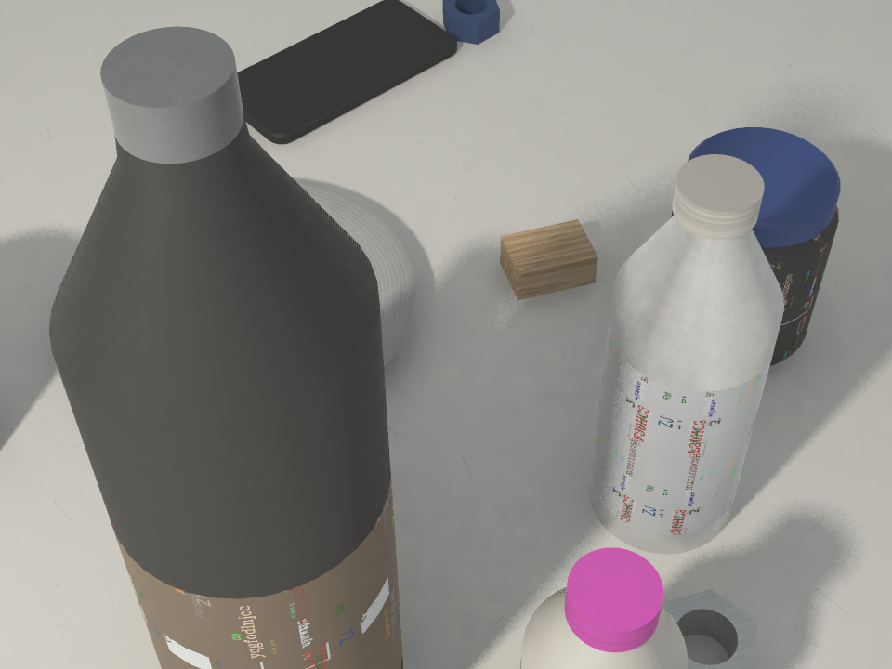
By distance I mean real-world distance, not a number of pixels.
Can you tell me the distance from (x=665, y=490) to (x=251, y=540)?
0.227 meters

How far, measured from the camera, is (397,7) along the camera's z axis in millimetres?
835

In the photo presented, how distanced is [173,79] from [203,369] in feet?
0.231

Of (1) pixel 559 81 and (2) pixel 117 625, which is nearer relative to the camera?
(2) pixel 117 625

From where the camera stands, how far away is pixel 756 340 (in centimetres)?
48.1

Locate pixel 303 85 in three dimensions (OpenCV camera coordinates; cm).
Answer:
(-8.4, -14.7, 78.3)

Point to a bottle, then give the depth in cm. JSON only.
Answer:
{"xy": [229, 382], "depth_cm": 32.3}

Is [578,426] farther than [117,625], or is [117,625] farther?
[578,426]

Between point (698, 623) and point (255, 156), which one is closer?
point (255, 156)

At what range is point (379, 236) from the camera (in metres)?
0.686

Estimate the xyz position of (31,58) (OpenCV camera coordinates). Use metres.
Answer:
(-0.256, -0.170, 0.816)

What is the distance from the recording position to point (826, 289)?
0.680 m

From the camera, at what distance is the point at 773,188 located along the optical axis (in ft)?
1.921

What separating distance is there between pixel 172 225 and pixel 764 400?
392 mm

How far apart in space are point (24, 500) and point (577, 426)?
0.254 metres

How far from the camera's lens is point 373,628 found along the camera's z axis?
1.433ft

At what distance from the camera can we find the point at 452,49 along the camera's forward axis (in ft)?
2.656

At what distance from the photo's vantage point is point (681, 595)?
0.561 meters
